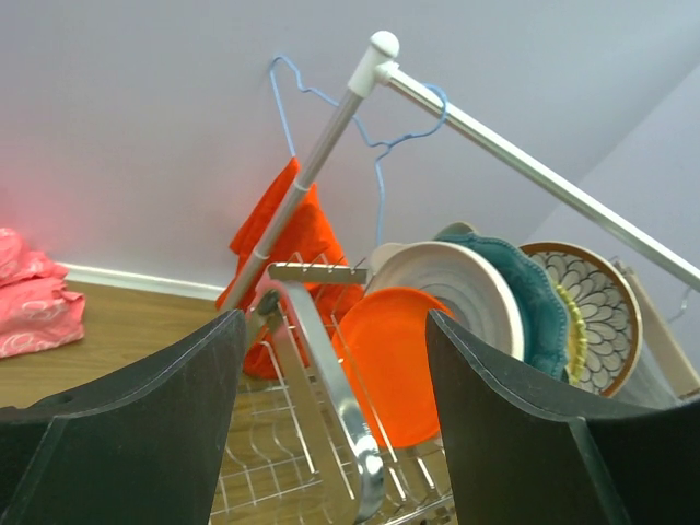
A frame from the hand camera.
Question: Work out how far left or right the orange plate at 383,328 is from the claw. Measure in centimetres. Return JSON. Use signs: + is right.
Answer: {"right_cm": 3.7}

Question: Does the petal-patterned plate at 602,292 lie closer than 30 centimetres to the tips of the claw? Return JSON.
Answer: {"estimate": false}

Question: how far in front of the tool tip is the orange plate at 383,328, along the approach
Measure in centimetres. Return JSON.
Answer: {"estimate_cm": 14.8}

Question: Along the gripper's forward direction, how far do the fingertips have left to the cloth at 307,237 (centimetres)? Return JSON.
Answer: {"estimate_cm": 32.4}

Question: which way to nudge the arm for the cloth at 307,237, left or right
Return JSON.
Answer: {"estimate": "left"}

